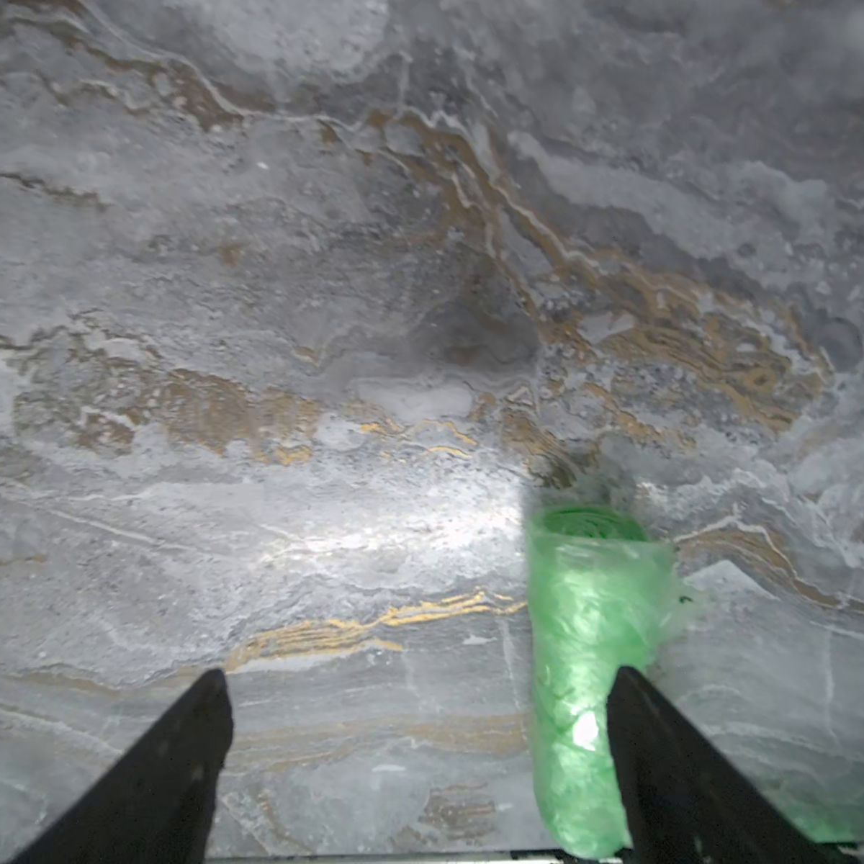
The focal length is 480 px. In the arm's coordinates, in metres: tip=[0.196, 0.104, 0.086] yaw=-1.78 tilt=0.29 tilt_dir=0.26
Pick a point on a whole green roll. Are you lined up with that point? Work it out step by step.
Whole green roll: pixel (600, 580)
Spot straight below the gripper: (456, 530)
Gap right in the image ≈ 0.041 m
Gap up in the image ≈ 0.006 m, ignoring height (the point only appears below the landing spot because of the viewpoint)
Image right, in the arm's axes = (cos(yaw), sin(yaw)) = (cos(-1.78), sin(-1.78)) = (-0.208, -0.978)
Image up, in the arm's axes = (-sin(yaw), cos(yaw)) = (0.978, -0.208)
Move = gap right * image right + gap up * image up = 0.041 * (-0.208, -0.978) + 0.006 * (0.978, -0.208) = (-0.003, -0.041) m
Goal = tip + move = (0.196, 0.104) + (-0.003, -0.041) = (0.193, 0.063) m
Length of the move = sqrt((-0.003)^2 + (-0.041)^2) = 0.041 m
Lined up (within 0.02 m)? 0.041 >= 0.02, so no
